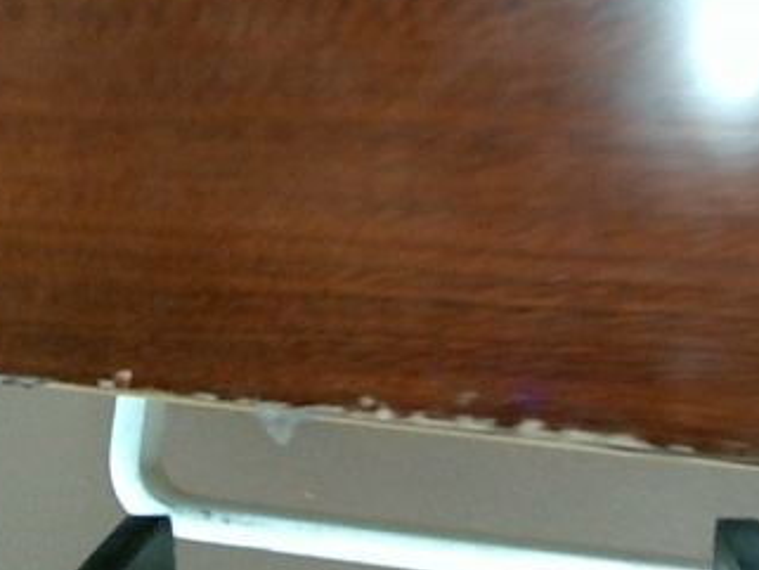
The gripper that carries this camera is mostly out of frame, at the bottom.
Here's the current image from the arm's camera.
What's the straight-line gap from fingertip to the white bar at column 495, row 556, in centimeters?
3.9
